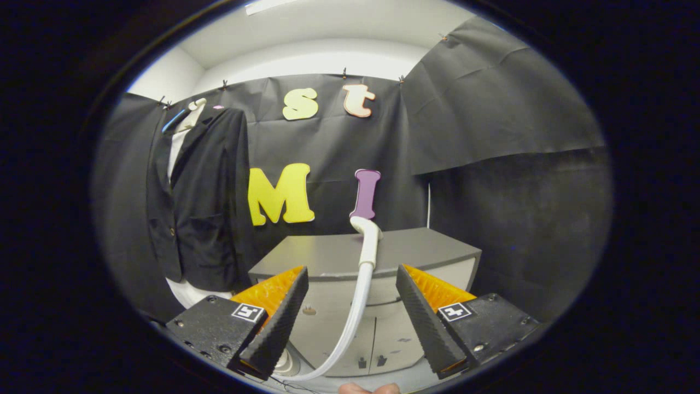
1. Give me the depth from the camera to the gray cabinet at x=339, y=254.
15.2 inches.
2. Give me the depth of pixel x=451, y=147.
21.5 inches.
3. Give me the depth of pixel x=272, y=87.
29.9 inches.
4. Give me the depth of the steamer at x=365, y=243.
13.8 inches.
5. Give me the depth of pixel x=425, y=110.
25.9 inches.
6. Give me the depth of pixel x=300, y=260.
13.7 inches.
